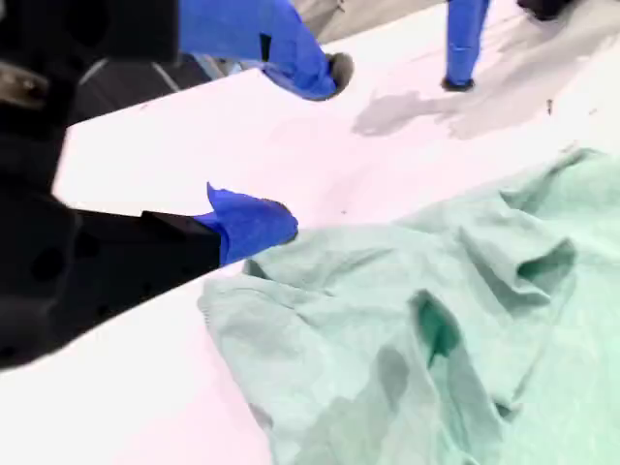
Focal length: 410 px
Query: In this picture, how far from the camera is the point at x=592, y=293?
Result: 16.2cm
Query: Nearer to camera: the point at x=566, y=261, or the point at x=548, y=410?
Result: the point at x=548, y=410
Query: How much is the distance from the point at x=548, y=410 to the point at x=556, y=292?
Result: 4.9cm
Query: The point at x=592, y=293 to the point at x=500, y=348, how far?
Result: 4.2cm
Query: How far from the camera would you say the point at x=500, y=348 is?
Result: 16.0cm
